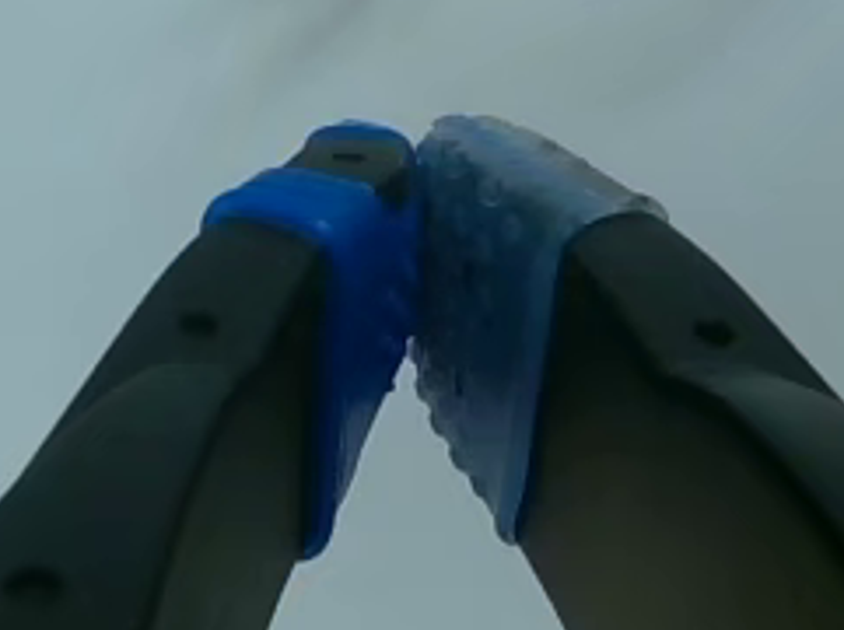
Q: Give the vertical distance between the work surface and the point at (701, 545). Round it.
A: 6 inches.
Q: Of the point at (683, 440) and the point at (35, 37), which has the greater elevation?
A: The point at (683, 440).
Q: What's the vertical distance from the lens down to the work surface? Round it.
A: 10 inches.
